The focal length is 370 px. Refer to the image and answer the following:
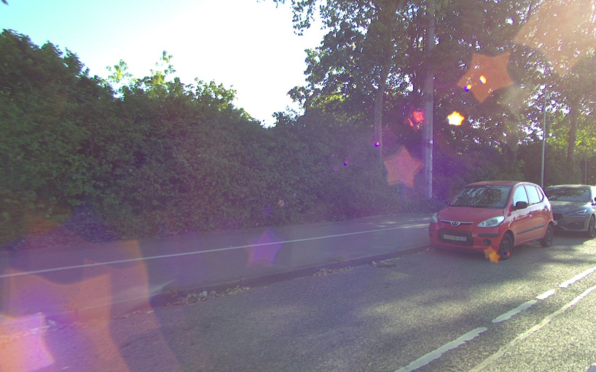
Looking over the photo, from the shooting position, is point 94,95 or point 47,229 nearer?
point 47,229

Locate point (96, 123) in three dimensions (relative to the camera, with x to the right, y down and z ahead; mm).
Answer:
(-4328, -1298, 8061)

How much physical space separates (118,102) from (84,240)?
11.2ft

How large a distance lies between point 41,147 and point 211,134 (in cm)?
352

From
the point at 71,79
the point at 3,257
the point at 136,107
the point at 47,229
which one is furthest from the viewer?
the point at 71,79

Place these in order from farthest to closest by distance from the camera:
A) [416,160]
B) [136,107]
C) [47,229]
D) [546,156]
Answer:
[546,156], [416,160], [136,107], [47,229]

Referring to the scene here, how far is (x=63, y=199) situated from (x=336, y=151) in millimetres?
8343

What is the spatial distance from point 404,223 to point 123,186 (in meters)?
7.74

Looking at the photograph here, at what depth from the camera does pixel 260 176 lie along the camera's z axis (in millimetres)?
9558

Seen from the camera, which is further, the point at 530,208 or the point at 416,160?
the point at 416,160

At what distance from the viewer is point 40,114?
8.12 metres

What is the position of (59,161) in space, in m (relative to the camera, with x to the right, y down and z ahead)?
(-4.64, -0.45, 7.33)

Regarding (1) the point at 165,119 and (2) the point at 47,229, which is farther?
(1) the point at 165,119

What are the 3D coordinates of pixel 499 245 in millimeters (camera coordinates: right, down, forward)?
(3873, 1092, 7014)

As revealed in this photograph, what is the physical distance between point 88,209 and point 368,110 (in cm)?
1226

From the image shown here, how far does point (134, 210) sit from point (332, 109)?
1126 centimetres

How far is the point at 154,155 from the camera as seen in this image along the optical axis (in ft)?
26.7

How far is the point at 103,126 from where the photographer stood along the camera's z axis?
26.4 feet

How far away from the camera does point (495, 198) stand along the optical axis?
907cm

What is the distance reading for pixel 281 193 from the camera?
10.3 meters

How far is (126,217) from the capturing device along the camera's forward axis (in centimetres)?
777

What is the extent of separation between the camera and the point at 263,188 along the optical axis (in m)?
9.80

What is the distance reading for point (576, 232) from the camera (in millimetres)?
10635
